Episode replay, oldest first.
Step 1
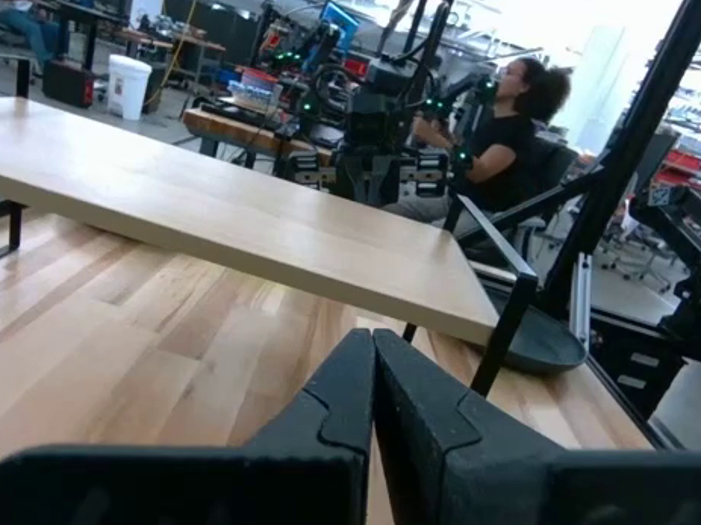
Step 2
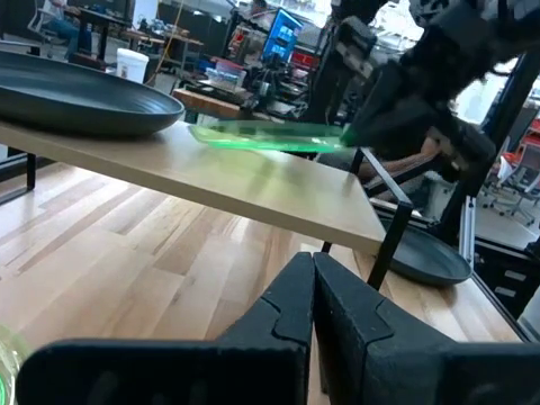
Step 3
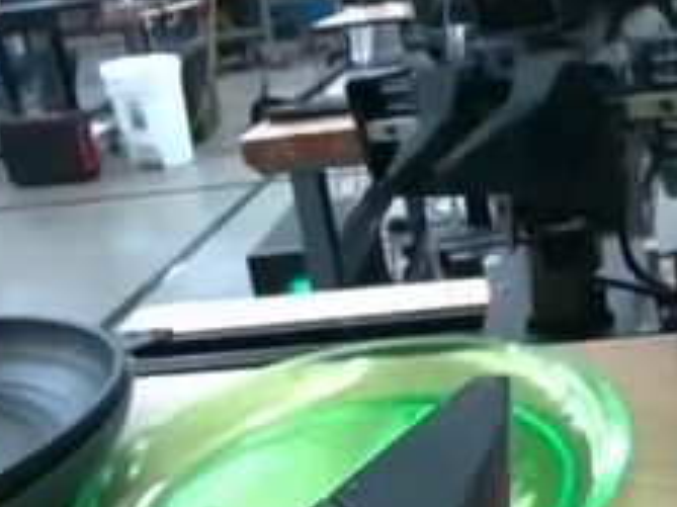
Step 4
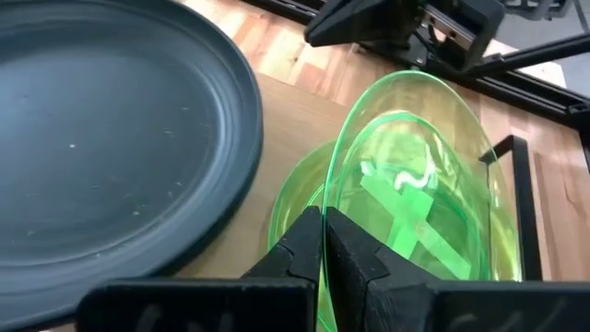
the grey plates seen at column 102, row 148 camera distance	15.9 cm
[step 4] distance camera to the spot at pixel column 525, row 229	17.2 cm
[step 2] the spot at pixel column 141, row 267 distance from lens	40.6 cm
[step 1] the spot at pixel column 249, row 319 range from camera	49.2 cm
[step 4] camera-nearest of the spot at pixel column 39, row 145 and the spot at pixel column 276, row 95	the spot at pixel column 39, row 145
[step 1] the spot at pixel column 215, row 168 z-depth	39.8 cm
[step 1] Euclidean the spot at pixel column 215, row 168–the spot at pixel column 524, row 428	37.4 cm
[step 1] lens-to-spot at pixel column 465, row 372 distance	52.7 cm
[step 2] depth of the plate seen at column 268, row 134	32.7 cm
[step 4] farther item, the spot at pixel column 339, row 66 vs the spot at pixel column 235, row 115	the spot at pixel column 339, row 66
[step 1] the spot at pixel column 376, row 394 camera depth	8.4 cm
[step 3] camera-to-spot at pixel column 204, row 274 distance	341.6 cm
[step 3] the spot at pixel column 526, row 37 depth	43.5 cm
